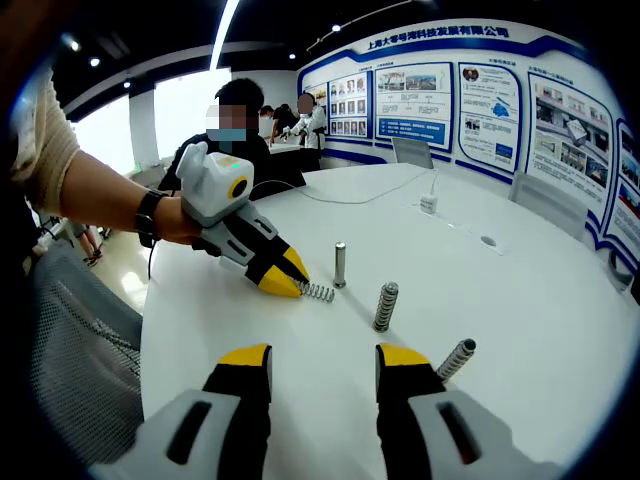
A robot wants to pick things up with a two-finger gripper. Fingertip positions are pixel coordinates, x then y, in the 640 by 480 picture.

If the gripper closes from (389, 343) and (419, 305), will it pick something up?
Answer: No

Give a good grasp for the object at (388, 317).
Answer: [[367, 319], [402, 301]]

